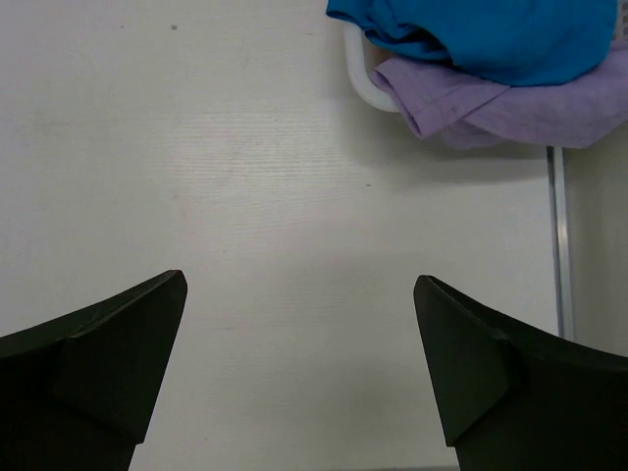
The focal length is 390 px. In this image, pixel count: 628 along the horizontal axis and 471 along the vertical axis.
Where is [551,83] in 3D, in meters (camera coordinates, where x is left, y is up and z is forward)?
(-0.190, 0.126, 0.303)

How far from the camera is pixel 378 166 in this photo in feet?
1.339

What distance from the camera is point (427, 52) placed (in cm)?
30.6

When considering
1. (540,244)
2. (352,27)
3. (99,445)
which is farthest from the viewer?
(540,244)

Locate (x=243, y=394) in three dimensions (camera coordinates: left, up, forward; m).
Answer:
(0.075, -0.162, 0.405)

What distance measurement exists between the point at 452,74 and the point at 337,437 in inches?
14.42

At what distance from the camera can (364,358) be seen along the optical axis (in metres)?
0.404

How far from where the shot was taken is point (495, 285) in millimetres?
405

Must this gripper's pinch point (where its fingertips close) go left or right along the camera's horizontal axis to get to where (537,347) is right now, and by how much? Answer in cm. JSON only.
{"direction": "right", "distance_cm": 5.3}

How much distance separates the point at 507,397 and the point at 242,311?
1.142 ft

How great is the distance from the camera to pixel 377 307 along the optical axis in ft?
1.329

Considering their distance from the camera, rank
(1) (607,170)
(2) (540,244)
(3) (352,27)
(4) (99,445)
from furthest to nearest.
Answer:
(2) (540,244)
(1) (607,170)
(3) (352,27)
(4) (99,445)

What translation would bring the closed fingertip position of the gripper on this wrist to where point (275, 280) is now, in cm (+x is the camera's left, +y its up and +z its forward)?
(3.5, -2.4, 25.7)

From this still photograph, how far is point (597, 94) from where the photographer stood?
300 millimetres

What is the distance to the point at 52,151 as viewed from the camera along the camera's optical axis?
41.1 centimetres

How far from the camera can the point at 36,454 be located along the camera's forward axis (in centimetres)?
7.5

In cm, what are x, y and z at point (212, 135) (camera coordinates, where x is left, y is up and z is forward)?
(10.9, 11.3, 41.0)

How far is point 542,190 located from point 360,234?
0.200 metres

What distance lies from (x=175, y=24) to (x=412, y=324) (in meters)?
0.412

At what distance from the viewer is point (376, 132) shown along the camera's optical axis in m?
0.409

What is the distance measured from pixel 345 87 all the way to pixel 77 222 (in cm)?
32.3

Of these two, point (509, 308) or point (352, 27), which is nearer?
point (352, 27)

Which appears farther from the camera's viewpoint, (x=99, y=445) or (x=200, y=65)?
(x=200, y=65)

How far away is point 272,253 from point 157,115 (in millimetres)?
194

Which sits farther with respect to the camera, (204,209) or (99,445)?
(204,209)

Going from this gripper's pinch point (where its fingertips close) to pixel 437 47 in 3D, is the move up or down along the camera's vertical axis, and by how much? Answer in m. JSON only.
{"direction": "up", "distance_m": 0.173}

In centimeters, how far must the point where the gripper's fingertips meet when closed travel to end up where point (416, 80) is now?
23.5
